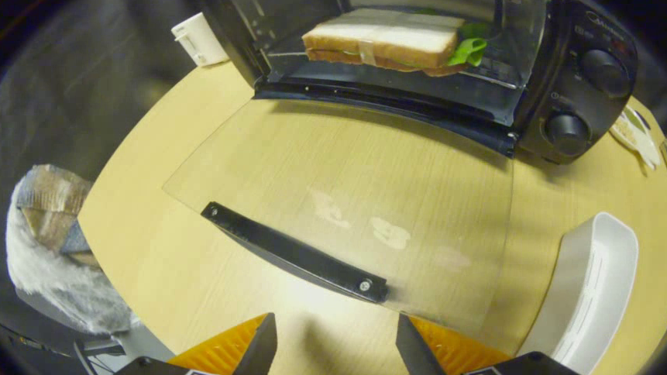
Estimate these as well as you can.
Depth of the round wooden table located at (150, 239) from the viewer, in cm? 23.5
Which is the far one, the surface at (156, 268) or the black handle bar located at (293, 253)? surface at (156, 268)
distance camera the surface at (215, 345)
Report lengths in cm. 8.6
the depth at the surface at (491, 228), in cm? 15.6
